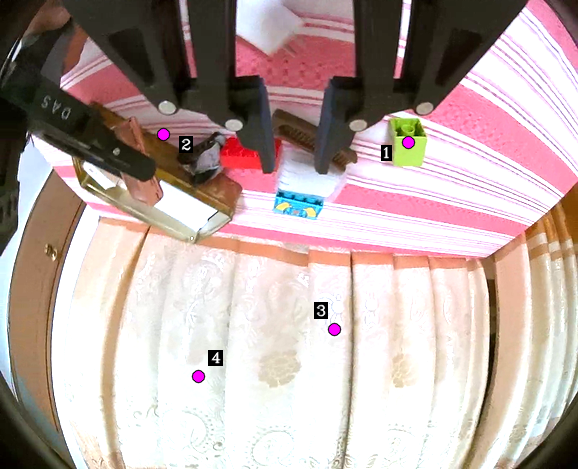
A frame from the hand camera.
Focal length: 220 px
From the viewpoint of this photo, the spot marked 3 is 0.364 metres away.
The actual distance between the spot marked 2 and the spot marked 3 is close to 0.415 metres.
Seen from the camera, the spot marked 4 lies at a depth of 0.330 metres.
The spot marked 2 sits 0.234 metres from the camera.
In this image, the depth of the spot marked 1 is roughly 0.170 metres.
